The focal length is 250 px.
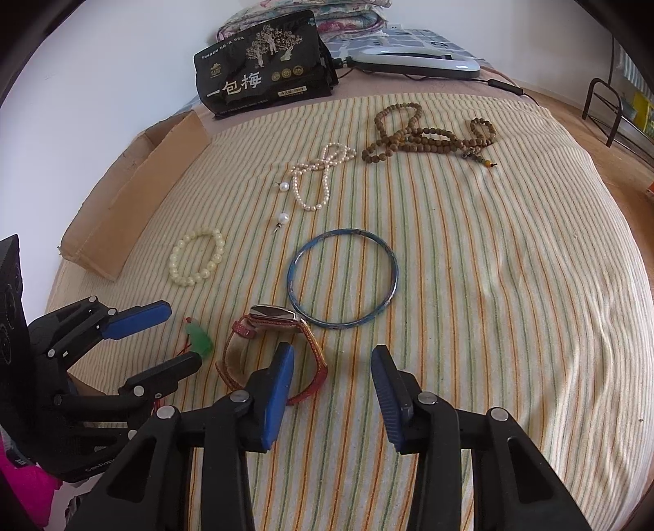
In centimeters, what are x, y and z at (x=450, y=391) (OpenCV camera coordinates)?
(6.4, 5.7, 11.2)

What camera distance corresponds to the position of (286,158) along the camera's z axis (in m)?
0.229

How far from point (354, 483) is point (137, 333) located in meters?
0.209

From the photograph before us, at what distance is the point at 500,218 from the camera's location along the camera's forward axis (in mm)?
148

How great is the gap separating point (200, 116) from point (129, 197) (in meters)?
0.353

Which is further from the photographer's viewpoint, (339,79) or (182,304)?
(339,79)

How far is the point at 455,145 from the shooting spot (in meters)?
0.179

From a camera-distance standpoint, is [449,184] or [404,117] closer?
[449,184]

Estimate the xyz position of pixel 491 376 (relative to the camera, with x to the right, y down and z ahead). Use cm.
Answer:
(8.8, 5.0, 10.9)

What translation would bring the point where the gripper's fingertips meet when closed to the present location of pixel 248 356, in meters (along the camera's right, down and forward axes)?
(-0.051, 0.009, 0.017)

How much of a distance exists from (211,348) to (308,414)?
80 millimetres

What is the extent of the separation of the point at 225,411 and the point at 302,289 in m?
0.099

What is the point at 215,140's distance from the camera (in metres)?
0.306

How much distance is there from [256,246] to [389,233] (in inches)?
3.84

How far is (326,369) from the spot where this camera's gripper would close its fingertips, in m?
0.009

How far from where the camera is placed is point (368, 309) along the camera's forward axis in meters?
0.144

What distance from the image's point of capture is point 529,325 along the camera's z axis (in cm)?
11.4

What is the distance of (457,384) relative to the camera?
113 millimetres

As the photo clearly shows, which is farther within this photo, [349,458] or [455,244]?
[455,244]

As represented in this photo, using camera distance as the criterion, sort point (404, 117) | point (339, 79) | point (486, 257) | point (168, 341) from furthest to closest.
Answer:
point (339, 79) → point (404, 117) → point (168, 341) → point (486, 257)

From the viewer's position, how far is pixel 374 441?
110 mm

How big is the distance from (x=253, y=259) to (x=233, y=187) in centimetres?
10.1

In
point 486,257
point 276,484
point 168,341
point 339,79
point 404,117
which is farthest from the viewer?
point 339,79

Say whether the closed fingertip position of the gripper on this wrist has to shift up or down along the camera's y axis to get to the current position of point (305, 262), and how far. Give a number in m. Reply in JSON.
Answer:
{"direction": "up", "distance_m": 0.051}

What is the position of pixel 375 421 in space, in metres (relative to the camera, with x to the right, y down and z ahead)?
(0.024, 0.071, 0.115)

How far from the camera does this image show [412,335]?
0.432ft

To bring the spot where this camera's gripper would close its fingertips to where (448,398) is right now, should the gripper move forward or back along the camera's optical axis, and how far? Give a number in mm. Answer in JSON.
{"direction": "back", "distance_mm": 18}
